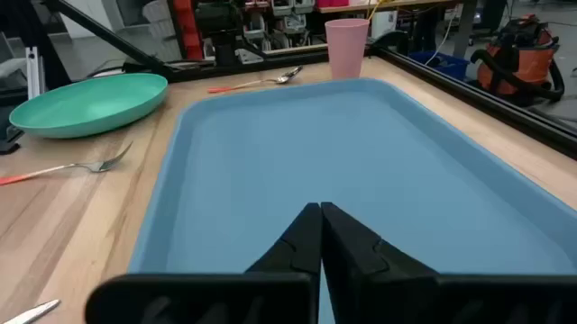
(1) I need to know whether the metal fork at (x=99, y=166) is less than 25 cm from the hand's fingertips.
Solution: No
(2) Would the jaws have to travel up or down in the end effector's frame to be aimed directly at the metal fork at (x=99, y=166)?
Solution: Down
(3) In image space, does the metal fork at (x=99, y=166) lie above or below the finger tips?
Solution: Above
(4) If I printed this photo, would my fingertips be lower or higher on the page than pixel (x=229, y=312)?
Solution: Higher
